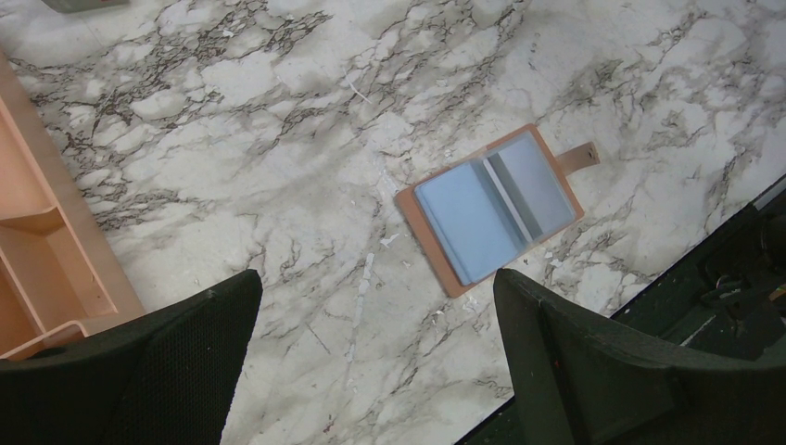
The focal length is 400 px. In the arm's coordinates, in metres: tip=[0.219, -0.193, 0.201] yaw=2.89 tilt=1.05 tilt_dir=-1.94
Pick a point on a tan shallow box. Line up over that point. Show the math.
Tan shallow box: pixel (69, 298)
Going straight down, the gripper lands at: (337, 286)
Error right in the image ≈ -0.182 m
Error up in the image ≈ -0.010 m
Image right, in the arm's axes = (cos(yaw), sin(yaw)) = (cos(2.89), sin(2.89)) = (-0.969, 0.249)
Image up, in the arm's axes = (-sin(yaw), cos(yaw)) = (-0.249, -0.969)
Move = error right × image right + error up × image up = -0.182 × (-0.969, 0.249) + (-0.010) × (-0.249, -0.969) = (0.179, -0.036) m
New position = tip + move = (0.219, -0.193) + (0.179, -0.036) = (0.398, -0.229) m
Length of the move = √(0.179² + (-0.036)²) = 0.183 m
Already lined up (within 0.02 m)? 0.183 ≥ 0.02, so no
